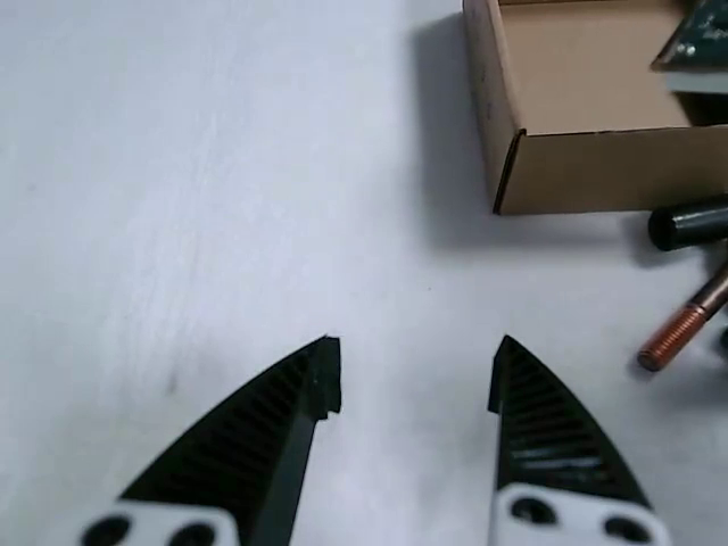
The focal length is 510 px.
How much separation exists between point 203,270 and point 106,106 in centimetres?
12.6

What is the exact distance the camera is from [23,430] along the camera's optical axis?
18.9 cm

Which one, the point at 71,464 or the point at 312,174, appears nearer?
the point at 71,464

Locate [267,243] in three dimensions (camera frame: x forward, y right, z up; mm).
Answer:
(226, -43, 13)

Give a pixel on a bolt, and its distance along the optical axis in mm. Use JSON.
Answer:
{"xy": [683, 324], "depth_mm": 190}

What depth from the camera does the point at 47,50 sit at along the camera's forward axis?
30.6 centimetres

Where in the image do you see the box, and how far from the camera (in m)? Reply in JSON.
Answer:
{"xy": [592, 171], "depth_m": 0.199}

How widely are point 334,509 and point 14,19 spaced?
357mm

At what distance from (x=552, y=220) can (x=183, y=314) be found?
0.161m

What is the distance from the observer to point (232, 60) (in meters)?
0.291

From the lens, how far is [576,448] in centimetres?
9.0

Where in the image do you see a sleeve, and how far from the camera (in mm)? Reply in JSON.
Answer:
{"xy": [688, 223], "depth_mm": 202}

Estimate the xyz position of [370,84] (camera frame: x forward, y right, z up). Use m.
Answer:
(0.275, 0.003, 0.100)

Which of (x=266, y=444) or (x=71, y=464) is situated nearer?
(x=266, y=444)

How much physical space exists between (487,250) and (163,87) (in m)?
0.198

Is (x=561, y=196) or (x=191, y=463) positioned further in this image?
(x=561, y=196)

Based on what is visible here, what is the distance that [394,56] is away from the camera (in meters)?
0.286

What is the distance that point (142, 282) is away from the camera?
0.719 feet

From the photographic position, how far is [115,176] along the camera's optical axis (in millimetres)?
251

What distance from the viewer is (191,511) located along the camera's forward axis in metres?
0.074
